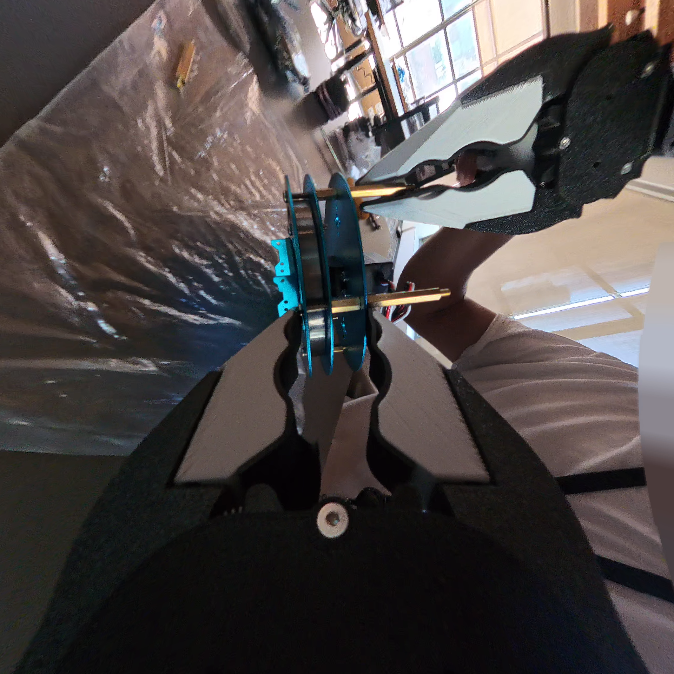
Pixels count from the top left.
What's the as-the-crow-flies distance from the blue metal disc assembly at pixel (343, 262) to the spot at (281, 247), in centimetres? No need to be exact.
3cm.
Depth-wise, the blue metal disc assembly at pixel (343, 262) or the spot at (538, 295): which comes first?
The blue metal disc assembly at pixel (343, 262).
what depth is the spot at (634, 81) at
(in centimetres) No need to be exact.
14cm.
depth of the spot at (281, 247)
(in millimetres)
138mm.
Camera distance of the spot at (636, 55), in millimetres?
138mm.
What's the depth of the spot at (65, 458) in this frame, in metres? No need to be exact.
0.09m.
